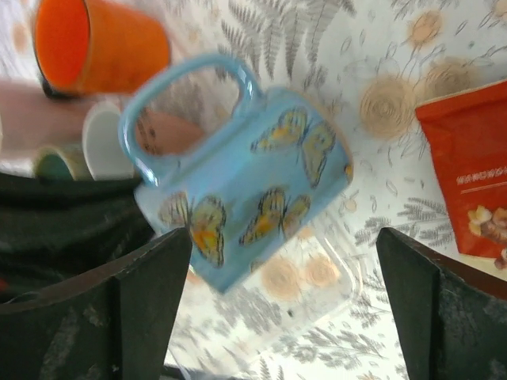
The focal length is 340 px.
If the robot grabbed the pale pink cup at (x=17, y=122) when it meant to grab the orange cup at (x=101, y=43), did it err to the left or right?
Left.

Name the side of the blue butterfly mug at (x=241, y=190) where the pale pink cup at (x=17, y=122) is, right or left.
Left.

As seen from the camera, a string stretched from the gripper to the orange cup at (x=101, y=43) would run in which direction, left or right?
Left.

If the picture loses rows of pixels from its top, does the pale pink cup at (x=17, y=122) outlast the blue butterfly mug at (x=241, y=190)?
No.

